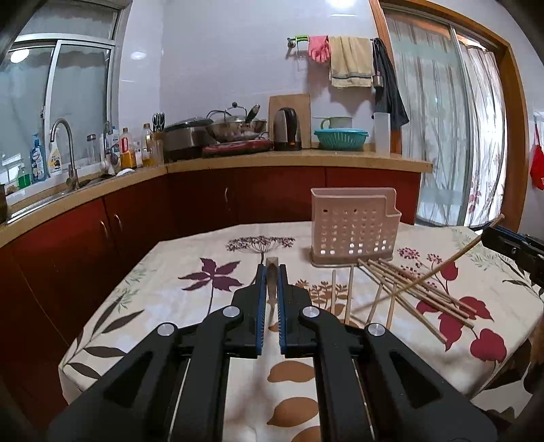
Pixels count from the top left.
Query: What distance is there between point 147,71 and point 315,272?
(A) 343.3 inches (B) 156.5 inches (C) 32.5 inches (D) 71.3 inches
Result: D
Query: Tell me: point 437,310 or point 315,272, which is nearer the camera?
(A) point 437,310 (B) point 315,272
Result: A
Query: What is the range offset of point 411,115 behind point 370,312?
(A) 48.9 inches (B) 33.0 inches (C) 72.6 inches
Result: B
Query: Distance to point 137,195 exceeds distance to point 310,226 by how much?
(A) 1.3 inches (B) 2.8 inches (C) 1.9 inches (D) 4.3 inches
Result: D
Query: Could you tell me how far apart point 411,115 and point 437,310 really are?
(A) 460.6 inches (B) 113.7 inches (C) 56.5 inches (D) 228.8 inches
Result: C
